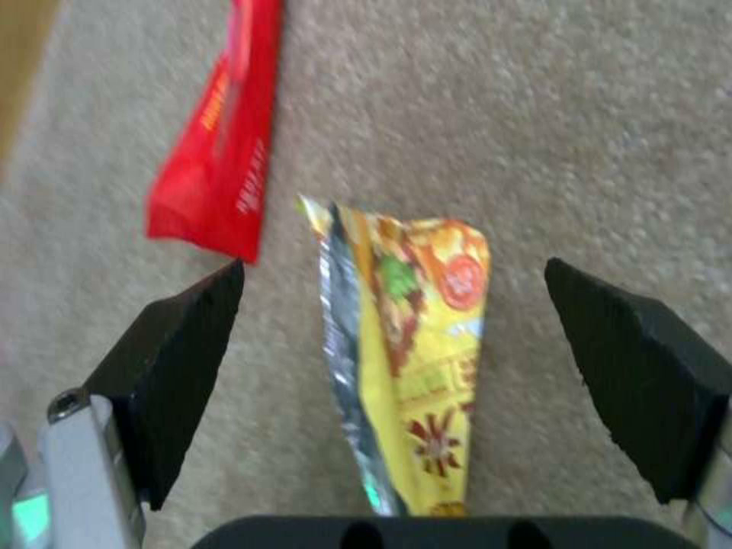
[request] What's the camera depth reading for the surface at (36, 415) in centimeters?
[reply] 31.5
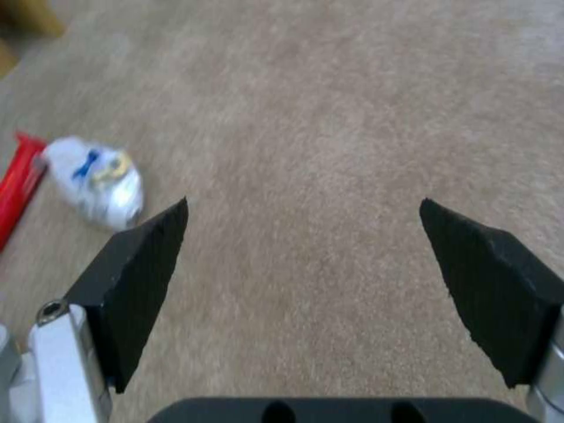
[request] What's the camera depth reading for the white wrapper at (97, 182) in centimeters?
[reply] 37.1
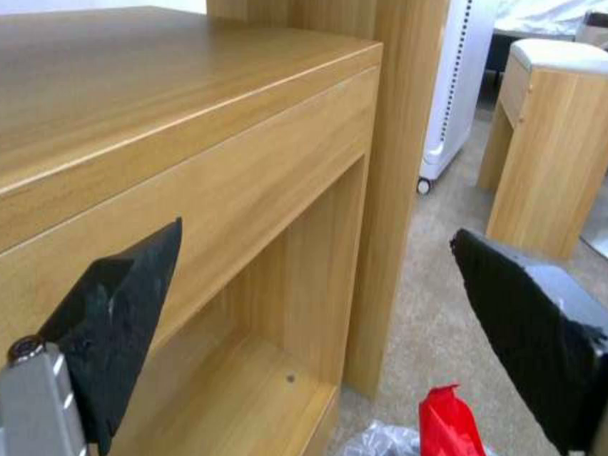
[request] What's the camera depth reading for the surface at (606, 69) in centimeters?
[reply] 92.2
